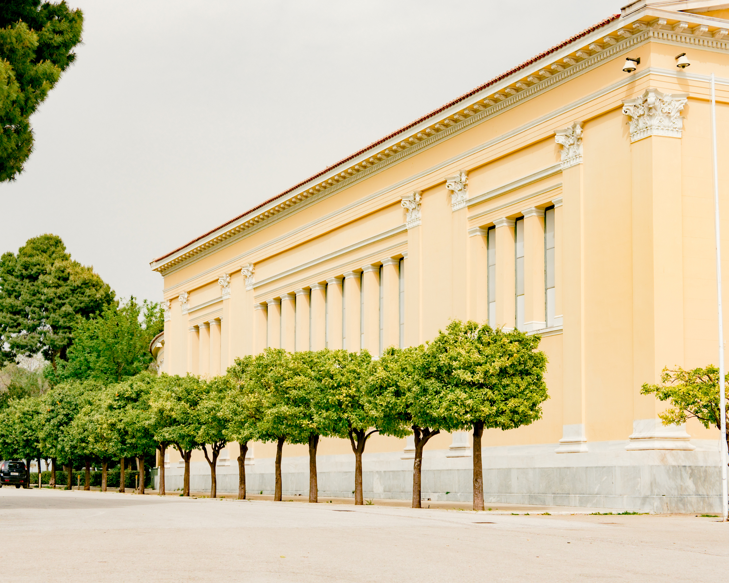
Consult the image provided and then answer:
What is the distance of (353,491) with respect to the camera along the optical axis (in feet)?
146

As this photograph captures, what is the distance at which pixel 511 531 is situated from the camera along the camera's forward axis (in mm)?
18094

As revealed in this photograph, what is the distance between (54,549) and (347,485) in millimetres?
31626

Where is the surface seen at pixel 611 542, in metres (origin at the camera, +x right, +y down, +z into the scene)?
(3.91, 3.99, 15.76)

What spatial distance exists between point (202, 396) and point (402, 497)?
12639mm

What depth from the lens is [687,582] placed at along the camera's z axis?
35.1ft

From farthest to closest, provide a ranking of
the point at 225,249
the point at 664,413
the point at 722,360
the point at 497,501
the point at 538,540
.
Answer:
1. the point at 225,249
2. the point at 497,501
3. the point at 664,413
4. the point at 722,360
5. the point at 538,540

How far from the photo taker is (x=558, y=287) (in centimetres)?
3425

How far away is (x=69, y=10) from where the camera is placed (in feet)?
89.9

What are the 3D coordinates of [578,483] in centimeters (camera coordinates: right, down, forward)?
(668, 599, 3100)

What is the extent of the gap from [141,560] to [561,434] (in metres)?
22.7

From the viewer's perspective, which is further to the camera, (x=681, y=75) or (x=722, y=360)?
(x=681, y=75)

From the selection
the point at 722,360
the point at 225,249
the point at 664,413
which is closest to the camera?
the point at 722,360

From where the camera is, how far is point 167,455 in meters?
66.9

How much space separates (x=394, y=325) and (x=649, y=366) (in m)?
16.3

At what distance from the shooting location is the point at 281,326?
54.7 m

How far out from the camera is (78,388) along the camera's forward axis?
6925 cm

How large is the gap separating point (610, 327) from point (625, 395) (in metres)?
2.27

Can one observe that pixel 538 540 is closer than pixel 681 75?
Yes

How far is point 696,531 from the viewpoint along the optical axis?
18.9 meters

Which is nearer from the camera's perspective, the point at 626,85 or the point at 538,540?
the point at 538,540

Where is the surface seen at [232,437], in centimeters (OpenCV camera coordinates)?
(-565, 624, 4253)

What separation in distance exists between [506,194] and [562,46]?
6.08 m
